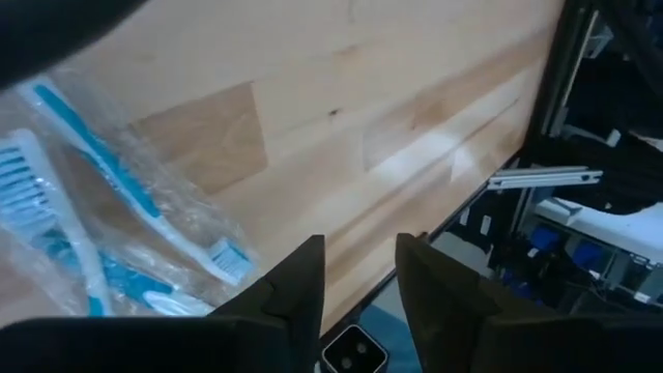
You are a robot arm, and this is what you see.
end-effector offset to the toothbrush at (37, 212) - 101 millimetres left, then 14 millimetres up, then 3 millimetres back
